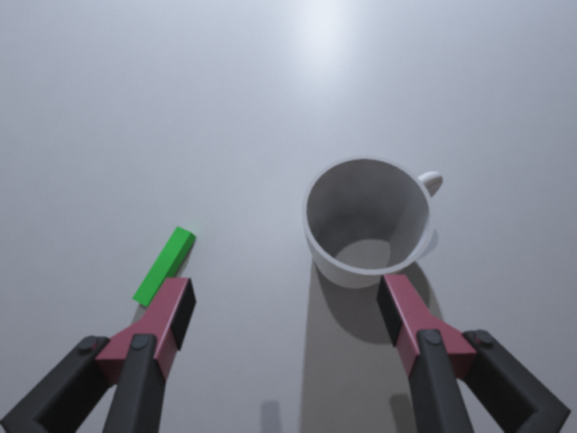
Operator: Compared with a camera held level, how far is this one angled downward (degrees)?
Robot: 67
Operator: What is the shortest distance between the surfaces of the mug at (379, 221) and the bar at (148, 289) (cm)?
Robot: 10.2
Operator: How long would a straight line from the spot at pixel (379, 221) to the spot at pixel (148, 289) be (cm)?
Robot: 19.5
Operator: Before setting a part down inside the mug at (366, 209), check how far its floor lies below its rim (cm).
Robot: 7.6
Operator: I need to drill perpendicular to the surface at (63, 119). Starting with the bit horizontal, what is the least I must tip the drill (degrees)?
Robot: 90
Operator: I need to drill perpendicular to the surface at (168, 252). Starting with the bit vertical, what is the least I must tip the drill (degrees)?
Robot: 0
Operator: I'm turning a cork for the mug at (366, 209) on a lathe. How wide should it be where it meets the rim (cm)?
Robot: 7.0
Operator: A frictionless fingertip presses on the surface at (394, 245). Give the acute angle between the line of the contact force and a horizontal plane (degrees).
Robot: 6
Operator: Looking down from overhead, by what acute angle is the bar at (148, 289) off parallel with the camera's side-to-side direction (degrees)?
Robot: 65
